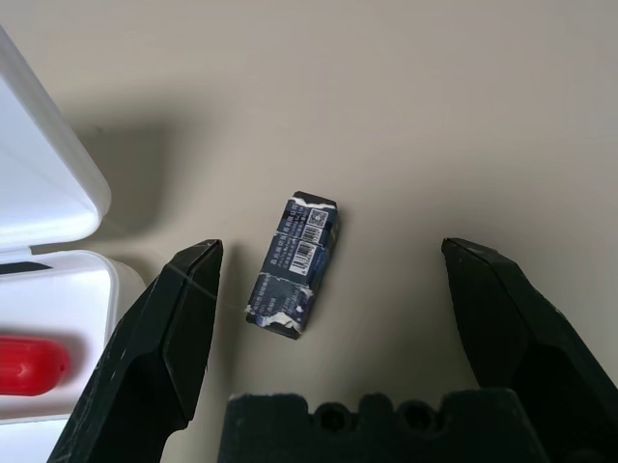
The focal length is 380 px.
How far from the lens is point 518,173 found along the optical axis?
0.13 m

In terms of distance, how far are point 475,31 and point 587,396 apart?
0.14 m

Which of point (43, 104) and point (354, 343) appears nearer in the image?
point (43, 104)

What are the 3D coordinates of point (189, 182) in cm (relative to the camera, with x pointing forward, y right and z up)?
(14.3, -4.3, 1.8)

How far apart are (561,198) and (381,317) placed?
0.07 m

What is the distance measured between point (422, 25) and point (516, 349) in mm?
133

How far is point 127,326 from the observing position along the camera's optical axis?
0.08 meters

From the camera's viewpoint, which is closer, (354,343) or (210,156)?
(354,343)

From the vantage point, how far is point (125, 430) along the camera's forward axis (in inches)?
2.67

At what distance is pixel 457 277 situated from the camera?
111mm

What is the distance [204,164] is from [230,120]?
2.1 cm

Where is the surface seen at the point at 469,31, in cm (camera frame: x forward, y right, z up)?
(15.0, 6.7, 8.0)

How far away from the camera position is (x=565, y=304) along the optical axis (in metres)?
0.11

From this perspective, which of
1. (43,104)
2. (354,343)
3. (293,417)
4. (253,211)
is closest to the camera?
(293,417)

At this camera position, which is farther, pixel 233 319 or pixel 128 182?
pixel 128 182

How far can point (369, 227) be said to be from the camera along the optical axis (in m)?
0.13

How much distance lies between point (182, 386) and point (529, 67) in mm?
158

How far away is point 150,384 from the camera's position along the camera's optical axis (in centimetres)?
7.7

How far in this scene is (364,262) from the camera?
4.82 inches

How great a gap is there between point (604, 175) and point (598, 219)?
1.6cm

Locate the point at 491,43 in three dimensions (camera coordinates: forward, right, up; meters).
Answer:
(0.146, 0.073, 0.073)

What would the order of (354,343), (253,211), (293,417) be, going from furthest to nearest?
(253,211) > (354,343) > (293,417)

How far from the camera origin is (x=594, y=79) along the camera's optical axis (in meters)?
0.14
